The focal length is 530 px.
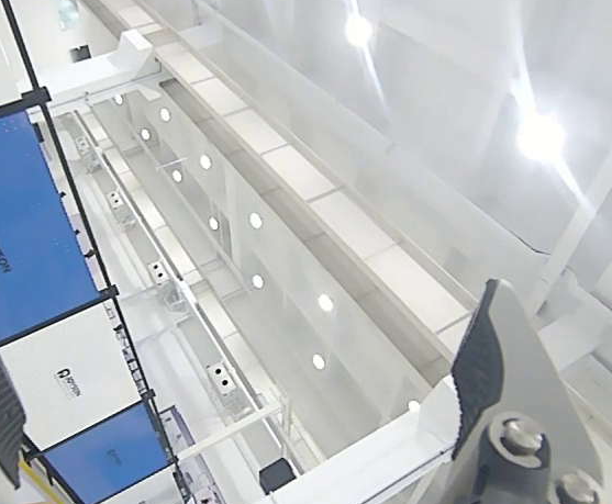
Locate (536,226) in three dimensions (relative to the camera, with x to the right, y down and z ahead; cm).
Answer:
(292.3, -32.1, 722.3)

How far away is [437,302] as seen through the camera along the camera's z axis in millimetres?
7914

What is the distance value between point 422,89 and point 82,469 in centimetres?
629.8

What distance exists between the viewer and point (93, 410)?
4113 millimetres

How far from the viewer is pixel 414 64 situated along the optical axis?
7.404 meters

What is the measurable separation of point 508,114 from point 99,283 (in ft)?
17.892

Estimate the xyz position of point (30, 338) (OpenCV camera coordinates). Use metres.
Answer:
(-1.813, 0.579, 3.234)

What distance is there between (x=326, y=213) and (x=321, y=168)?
1.177 m

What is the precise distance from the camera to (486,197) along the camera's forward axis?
761.3 cm

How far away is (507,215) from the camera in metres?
7.470

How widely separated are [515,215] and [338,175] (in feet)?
10.146

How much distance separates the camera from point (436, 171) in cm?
797.0

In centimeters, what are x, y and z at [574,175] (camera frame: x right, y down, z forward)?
(304.3, -88.1, 650.0)

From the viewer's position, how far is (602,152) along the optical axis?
6128 millimetres

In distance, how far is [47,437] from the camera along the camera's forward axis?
4.016 meters

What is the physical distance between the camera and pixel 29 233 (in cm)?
274.3
